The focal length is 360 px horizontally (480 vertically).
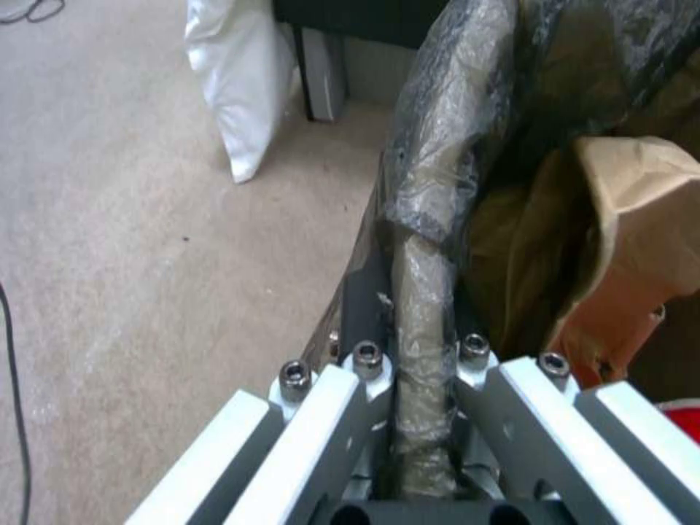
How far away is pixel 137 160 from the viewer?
833mm

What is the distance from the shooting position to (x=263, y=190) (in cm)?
73.6

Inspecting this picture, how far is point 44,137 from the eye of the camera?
3.033 feet

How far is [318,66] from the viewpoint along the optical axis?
0.74 m

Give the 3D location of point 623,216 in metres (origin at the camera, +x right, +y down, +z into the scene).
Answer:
(0.103, -0.013, 0.132)

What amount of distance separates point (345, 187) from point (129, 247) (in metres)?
0.43

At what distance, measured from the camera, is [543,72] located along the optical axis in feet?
0.46

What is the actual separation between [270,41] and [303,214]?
0.25m

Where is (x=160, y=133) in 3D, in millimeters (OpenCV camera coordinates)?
(-465, -242, 879)

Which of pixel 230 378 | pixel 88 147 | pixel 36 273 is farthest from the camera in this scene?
pixel 88 147

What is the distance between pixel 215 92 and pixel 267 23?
0.449 ft

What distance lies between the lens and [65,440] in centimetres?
51.6

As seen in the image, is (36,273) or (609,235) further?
(36,273)

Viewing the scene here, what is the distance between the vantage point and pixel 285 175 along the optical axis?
75.2cm

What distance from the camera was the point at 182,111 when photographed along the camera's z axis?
0.92 meters

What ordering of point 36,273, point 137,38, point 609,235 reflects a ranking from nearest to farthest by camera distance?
point 609,235 → point 36,273 → point 137,38

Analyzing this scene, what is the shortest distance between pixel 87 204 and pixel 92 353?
0.32m

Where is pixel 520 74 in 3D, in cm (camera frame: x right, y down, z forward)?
(6.5, -5.3, 13.2)

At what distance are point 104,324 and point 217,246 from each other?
0.21 m

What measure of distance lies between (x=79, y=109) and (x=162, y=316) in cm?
68.0

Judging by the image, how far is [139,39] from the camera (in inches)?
45.79

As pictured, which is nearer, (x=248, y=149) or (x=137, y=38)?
(x=248, y=149)
